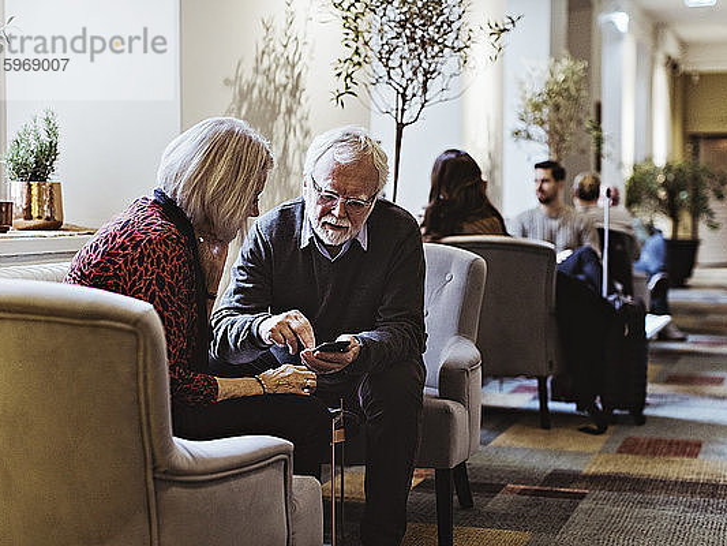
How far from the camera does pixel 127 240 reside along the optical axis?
88.4 inches

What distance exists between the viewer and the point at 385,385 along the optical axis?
9.80 feet

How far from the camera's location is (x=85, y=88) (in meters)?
3.84

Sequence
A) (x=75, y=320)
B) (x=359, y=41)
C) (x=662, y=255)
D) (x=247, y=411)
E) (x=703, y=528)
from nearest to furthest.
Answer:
1. (x=75, y=320)
2. (x=247, y=411)
3. (x=703, y=528)
4. (x=359, y=41)
5. (x=662, y=255)

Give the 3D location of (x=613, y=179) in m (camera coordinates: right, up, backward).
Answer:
(2.77, 1.04, -12.50)

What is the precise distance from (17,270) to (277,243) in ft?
2.28

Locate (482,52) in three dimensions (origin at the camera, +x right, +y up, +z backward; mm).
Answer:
(755, 1401, -7171)

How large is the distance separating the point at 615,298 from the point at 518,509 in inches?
72.2

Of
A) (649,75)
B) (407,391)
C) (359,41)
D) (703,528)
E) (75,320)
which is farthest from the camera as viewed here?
(649,75)

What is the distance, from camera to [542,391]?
16.9 feet

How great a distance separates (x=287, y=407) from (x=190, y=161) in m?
0.58

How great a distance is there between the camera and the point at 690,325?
955 centimetres

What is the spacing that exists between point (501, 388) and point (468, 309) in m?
2.76

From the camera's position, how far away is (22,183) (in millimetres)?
3561

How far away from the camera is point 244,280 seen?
3108 mm

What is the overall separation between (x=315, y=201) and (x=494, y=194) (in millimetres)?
4599

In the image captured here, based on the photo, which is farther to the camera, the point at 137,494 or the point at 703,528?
the point at 703,528

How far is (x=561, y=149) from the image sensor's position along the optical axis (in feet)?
27.1

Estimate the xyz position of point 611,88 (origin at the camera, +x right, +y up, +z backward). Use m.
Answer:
(2.71, 2.01, -12.27)

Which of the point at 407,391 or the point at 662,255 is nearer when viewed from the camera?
the point at 407,391

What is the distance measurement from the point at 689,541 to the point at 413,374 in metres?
1.08

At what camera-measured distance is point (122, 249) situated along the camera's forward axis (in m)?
2.23

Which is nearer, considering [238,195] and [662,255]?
[238,195]
